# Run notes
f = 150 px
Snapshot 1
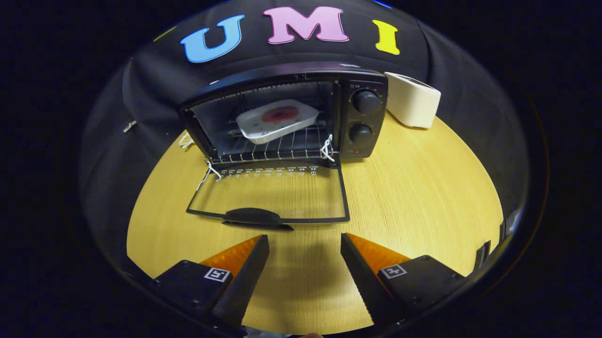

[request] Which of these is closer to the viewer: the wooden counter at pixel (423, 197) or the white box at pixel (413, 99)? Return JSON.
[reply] {"result": "wooden counter"}
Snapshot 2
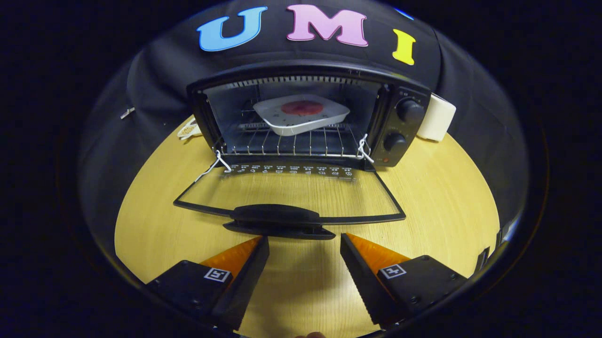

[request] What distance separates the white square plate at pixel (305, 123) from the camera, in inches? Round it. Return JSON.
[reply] {"result_in": 9}
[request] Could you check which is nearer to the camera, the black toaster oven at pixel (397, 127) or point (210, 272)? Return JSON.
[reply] {"result": "point (210, 272)"}
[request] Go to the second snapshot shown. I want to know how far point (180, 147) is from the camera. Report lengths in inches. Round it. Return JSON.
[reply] {"result_in": 14}
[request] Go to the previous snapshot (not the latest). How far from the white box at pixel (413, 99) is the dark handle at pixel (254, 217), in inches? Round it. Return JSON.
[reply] {"result_in": 19}
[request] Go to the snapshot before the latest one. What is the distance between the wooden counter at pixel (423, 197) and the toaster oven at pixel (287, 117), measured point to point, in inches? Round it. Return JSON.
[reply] {"result_in": 13}
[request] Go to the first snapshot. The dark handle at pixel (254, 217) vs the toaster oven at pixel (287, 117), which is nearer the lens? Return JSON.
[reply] {"result": "dark handle"}
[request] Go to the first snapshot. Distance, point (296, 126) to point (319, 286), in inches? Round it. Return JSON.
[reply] {"result_in": 12}
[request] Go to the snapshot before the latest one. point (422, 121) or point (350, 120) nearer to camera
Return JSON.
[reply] {"result": "point (350, 120)"}
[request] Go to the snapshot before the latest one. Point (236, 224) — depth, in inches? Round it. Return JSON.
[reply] {"result_in": 9}
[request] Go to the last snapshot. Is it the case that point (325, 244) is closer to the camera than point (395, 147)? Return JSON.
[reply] {"result": true}
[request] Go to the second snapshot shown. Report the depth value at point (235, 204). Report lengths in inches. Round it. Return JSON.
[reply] {"result_in": 9}
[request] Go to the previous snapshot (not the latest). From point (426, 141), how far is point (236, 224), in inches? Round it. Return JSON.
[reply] {"result_in": 20}
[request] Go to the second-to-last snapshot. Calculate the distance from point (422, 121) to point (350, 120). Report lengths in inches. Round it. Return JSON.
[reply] {"result_in": 13}
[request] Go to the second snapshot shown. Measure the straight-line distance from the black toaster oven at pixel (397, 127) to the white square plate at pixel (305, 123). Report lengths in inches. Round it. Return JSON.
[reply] {"result_in": 6}
